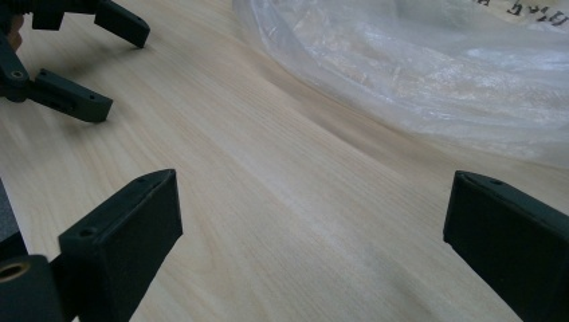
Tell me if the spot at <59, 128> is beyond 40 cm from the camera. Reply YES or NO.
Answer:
NO
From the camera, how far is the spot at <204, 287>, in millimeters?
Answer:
about 131 mm
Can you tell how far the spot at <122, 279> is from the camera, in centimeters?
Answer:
about 6 cm
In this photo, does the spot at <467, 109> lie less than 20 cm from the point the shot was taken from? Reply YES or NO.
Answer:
YES
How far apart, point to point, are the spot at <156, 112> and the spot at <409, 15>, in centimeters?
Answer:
about 22 cm
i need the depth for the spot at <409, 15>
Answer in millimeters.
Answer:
about 240 mm
